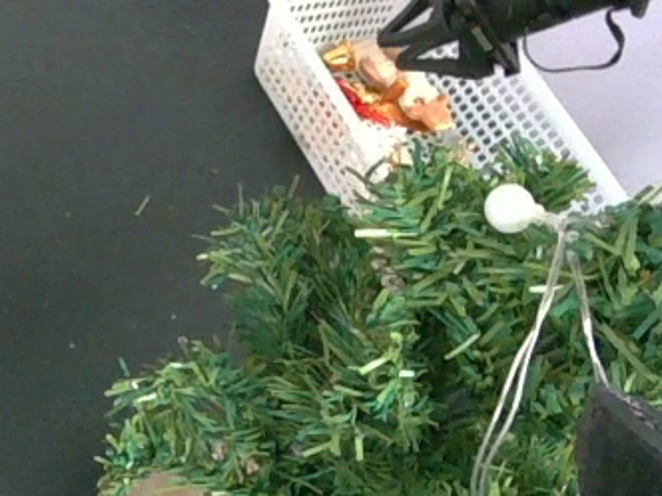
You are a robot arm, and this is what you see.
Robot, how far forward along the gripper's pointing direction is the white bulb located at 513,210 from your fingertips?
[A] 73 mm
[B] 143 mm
B
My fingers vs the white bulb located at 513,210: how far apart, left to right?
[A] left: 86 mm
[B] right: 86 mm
B
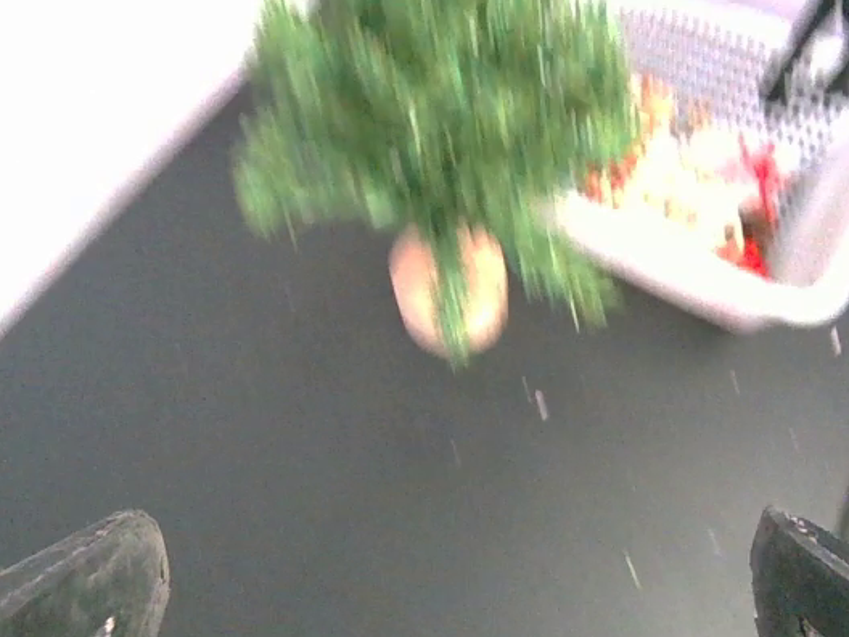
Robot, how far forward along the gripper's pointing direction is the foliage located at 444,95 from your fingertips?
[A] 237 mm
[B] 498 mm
A
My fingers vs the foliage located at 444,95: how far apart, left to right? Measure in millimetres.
left: 11 mm
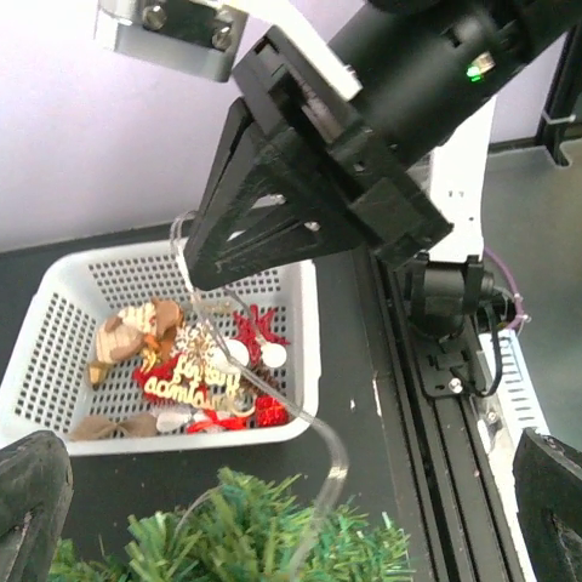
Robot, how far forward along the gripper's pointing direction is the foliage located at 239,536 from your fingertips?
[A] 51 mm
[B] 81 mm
B
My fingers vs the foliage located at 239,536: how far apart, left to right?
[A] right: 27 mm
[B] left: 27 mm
B
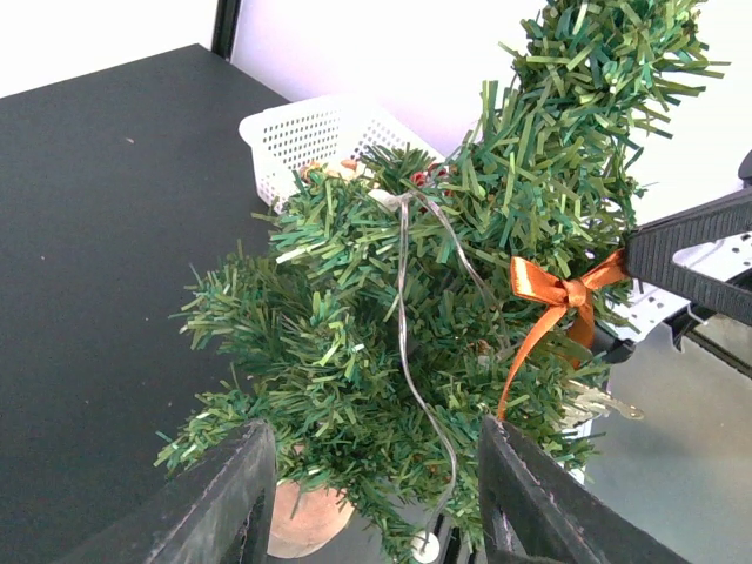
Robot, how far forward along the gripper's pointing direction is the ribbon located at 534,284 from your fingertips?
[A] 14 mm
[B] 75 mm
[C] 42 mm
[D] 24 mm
B
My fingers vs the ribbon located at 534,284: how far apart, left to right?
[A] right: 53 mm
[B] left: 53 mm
A
